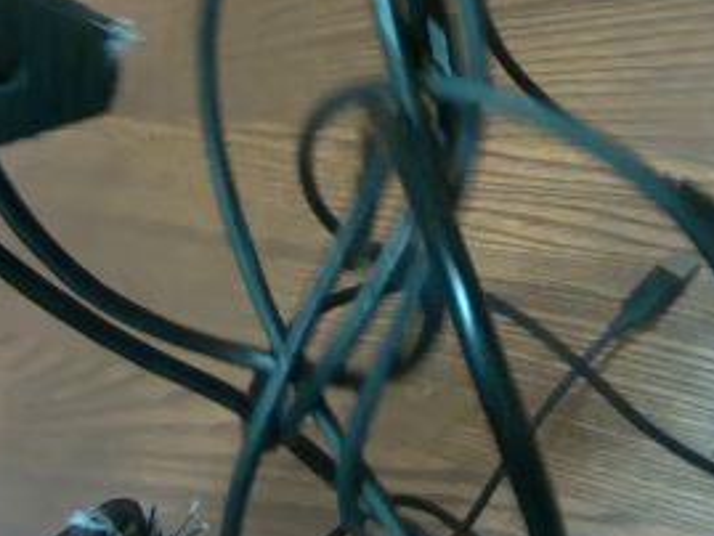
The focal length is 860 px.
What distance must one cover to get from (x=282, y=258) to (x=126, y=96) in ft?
0.70

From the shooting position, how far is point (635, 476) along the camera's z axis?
1.143 ft

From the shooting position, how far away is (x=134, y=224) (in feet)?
1.90

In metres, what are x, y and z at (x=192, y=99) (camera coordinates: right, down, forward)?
(-0.107, -0.113, 0.589)

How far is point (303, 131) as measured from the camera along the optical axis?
20.58 inches

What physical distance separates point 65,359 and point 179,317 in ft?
0.30

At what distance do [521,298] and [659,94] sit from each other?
0.394 feet

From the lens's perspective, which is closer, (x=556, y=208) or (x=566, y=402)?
(x=566, y=402)

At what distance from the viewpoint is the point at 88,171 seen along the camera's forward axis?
0.62m

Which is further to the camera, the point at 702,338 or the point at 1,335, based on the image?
the point at 1,335

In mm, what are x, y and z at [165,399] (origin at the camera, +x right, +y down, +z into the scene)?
(-105, 73, 509)

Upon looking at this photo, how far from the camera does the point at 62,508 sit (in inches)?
20.64

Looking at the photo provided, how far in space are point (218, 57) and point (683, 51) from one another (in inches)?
12.46

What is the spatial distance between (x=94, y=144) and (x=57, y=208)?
2.00 inches

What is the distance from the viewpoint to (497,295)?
1.354 ft

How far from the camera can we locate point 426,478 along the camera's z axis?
1.318 ft

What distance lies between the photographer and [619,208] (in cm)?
39.2

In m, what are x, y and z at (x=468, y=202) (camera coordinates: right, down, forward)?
(0.059, -0.034, 0.441)

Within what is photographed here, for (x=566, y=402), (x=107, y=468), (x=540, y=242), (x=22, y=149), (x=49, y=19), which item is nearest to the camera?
(x=49, y=19)

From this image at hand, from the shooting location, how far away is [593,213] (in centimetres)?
39.8

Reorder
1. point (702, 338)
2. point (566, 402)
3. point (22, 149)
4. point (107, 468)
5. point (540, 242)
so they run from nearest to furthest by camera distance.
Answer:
point (702, 338)
point (566, 402)
point (540, 242)
point (107, 468)
point (22, 149)

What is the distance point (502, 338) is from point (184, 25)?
35.7 cm

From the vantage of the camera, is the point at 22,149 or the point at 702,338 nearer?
the point at 702,338
